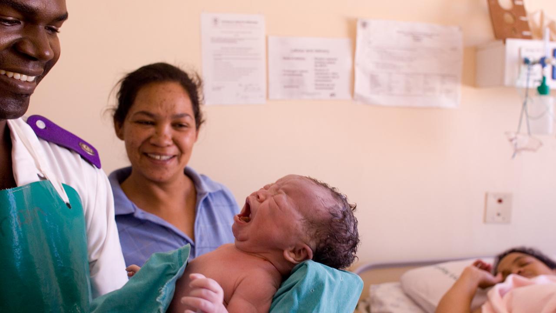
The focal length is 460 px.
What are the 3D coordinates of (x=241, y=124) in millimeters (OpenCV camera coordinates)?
(-179, -157, 2250)

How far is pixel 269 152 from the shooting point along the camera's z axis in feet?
7.53

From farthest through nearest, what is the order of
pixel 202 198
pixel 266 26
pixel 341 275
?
pixel 266 26 > pixel 202 198 > pixel 341 275

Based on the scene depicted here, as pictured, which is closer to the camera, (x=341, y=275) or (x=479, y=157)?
(x=341, y=275)

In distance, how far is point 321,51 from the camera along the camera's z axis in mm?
2314

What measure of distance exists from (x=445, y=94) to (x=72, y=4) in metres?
1.88

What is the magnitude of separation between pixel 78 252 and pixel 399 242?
1.85m

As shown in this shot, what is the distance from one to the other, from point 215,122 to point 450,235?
1.43m

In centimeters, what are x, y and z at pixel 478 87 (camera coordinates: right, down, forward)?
(109, -38, 252)

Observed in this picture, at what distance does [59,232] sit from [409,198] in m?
1.91

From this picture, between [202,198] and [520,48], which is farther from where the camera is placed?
[520,48]

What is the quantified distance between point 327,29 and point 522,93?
45.9 inches

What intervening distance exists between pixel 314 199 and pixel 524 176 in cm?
199

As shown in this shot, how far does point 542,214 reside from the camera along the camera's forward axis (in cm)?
267

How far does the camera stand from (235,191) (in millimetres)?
2268

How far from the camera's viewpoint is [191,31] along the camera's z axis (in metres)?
2.15

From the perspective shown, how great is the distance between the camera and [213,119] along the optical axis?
2219 millimetres

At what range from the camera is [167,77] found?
1702mm

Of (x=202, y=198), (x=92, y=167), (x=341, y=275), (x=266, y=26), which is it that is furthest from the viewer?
(x=266, y=26)

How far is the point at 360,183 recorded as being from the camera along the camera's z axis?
2.43m

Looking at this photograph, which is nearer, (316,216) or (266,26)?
(316,216)

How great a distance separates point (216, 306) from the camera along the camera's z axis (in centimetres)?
84

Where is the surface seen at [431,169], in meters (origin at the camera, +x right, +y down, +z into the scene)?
(0.84, 0.07, 2.52)
